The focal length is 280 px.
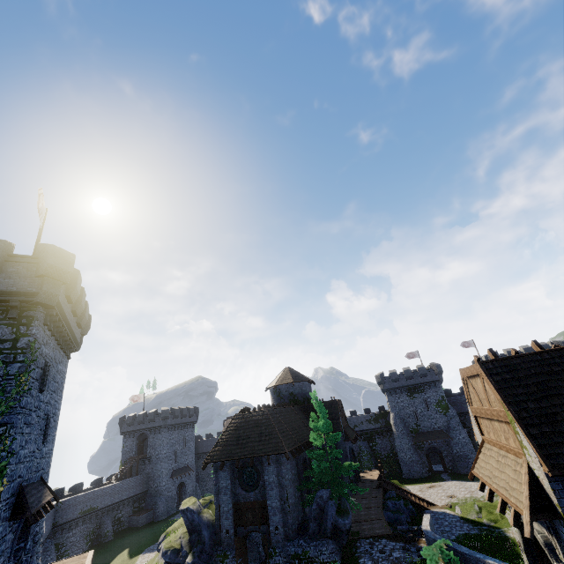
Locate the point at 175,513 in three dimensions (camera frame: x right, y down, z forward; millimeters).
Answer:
(-18628, 40580, 49469)

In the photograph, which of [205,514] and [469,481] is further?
[469,481]

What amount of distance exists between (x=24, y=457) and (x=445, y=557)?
21.6 metres

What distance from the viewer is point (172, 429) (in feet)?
182

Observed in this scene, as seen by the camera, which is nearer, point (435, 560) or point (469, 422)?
point (435, 560)

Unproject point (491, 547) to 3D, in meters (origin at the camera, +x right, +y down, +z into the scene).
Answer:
(14.57, 18.49, 19.62)

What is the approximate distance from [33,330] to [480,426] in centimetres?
2196

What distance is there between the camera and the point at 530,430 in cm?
853

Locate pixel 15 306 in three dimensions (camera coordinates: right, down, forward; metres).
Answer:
(-13.20, 1.20, 13.97)

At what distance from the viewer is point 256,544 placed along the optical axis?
71.8 feet

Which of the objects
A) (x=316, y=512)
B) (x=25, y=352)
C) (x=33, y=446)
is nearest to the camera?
(x=25, y=352)

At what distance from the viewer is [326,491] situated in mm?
20078

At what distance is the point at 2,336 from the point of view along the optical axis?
13477mm

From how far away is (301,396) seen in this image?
3472 centimetres

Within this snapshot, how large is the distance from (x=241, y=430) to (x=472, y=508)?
71.8 ft

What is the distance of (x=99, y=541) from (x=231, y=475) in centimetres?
3659

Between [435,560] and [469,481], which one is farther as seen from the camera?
[469,481]

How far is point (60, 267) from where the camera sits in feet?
50.4

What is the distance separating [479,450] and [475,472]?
0.94m

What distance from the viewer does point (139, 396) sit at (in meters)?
57.5

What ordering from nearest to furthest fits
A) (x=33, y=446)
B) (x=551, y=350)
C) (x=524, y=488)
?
(x=524, y=488), (x=551, y=350), (x=33, y=446)

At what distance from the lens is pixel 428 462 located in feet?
159

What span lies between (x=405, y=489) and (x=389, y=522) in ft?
34.8
